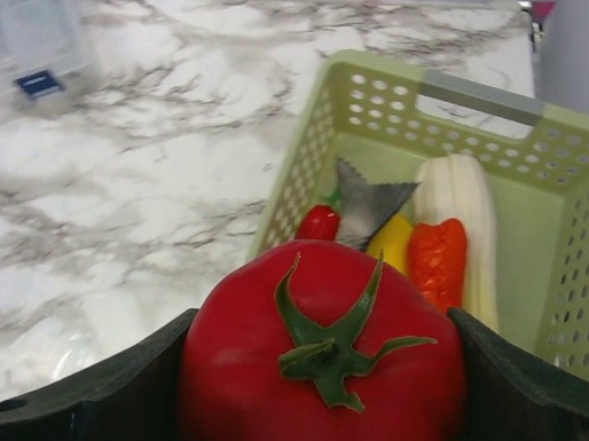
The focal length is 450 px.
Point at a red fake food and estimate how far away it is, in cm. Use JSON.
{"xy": [323, 383], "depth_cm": 9.3}
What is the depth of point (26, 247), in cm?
34.2
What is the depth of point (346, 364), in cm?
9.6
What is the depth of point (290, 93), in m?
0.381
